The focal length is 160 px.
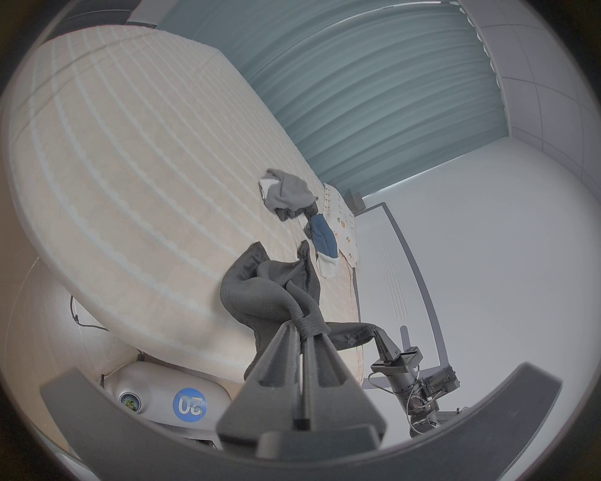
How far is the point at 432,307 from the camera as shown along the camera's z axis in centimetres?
66.9

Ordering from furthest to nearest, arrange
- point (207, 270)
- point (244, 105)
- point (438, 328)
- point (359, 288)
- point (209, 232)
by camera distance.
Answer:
point (359, 288), point (244, 105), point (438, 328), point (209, 232), point (207, 270)

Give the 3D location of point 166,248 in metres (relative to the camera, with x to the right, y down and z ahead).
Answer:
(-0.241, 0.015, 0.242)

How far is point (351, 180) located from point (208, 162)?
165.0 cm

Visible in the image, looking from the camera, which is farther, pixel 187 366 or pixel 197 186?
pixel 197 186

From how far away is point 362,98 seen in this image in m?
1.113

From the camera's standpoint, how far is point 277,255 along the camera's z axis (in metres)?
0.517

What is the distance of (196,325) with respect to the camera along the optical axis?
0.238 m

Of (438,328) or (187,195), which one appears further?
(438,328)

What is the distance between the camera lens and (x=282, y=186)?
567mm

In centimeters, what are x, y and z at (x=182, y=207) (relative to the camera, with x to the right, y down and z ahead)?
(-24.7, -6.8, 29.1)

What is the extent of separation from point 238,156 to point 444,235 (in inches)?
51.17

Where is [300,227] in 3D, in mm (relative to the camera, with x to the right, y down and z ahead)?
(3, -55, 731)

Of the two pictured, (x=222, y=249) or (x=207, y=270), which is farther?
(x=222, y=249)

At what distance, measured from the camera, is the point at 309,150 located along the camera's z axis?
1.521 metres

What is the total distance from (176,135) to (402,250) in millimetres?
1319

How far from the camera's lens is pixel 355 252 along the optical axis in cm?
114.2

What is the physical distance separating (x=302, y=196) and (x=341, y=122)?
1.226 m

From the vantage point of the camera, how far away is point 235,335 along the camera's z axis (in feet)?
0.962

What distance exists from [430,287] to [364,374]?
600 mm

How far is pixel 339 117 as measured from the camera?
1266 mm

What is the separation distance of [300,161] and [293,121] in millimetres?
553

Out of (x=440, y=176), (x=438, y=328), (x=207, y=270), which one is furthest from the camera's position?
(x=440, y=176)
